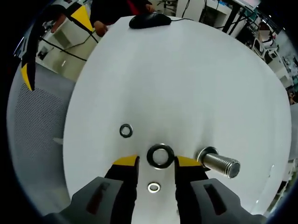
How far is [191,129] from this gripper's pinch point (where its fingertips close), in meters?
0.064

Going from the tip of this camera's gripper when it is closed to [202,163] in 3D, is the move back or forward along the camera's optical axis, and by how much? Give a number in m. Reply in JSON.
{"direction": "back", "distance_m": 0.021}

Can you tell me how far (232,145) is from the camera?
4.74 inches

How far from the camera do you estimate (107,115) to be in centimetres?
13.7

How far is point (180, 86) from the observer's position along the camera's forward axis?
142mm

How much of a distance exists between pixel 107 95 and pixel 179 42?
0.577 ft

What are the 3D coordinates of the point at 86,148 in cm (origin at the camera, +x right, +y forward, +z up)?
(-10.6, 12.7, -5.5)

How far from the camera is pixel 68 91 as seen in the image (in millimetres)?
150

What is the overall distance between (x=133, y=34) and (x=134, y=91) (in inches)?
6.25

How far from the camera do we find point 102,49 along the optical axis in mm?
168

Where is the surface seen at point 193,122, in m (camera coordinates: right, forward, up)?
(0.058, 0.131, -0.011)

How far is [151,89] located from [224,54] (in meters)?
0.208

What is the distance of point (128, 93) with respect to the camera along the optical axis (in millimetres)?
142

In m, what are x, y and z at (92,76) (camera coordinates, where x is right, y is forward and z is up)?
(-0.113, 0.153, 0.071)

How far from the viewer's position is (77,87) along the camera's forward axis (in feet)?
0.496

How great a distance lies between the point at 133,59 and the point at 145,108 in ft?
0.314

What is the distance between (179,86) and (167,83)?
0.060 feet

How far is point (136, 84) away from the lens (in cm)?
14.5

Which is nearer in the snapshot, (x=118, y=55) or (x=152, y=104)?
(x=152, y=104)

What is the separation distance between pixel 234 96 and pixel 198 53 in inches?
4.33

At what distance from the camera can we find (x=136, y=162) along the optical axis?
8.9 cm

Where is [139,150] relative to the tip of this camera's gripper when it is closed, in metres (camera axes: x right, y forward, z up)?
(-0.021, 0.000, 0.013)

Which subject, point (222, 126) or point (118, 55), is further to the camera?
point (118, 55)

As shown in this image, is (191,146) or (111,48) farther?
(111,48)

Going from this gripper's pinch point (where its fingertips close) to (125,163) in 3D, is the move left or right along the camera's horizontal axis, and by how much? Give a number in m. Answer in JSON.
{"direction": "left", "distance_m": 0.030}
